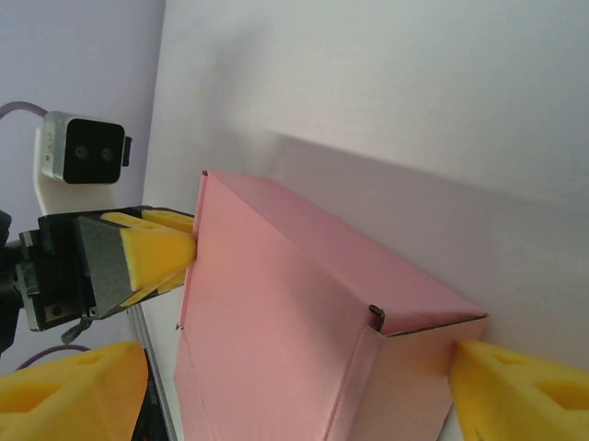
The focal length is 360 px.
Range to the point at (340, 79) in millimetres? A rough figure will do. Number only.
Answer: 162
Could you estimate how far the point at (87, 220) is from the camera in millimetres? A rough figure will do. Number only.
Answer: 197
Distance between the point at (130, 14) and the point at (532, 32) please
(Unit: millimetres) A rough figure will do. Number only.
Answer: 655
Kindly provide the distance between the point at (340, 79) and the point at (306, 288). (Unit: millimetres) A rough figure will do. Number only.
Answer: 103
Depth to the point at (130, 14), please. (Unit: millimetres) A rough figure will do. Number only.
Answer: 579
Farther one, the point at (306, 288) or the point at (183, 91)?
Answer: point at (183, 91)
